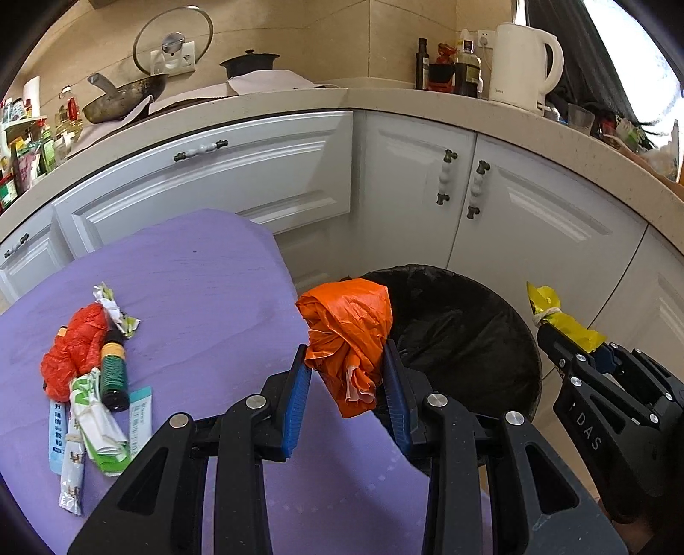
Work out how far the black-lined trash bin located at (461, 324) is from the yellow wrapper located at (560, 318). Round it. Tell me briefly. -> Somewhere around 21 centimetres.
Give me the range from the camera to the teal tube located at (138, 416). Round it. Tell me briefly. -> 11 centimetres from the camera.
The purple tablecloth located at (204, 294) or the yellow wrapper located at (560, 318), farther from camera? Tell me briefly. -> Farther: the purple tablecloth
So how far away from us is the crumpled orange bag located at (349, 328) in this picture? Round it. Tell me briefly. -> 10 centimetres from the camera.
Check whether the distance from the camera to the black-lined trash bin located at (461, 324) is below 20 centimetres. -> No
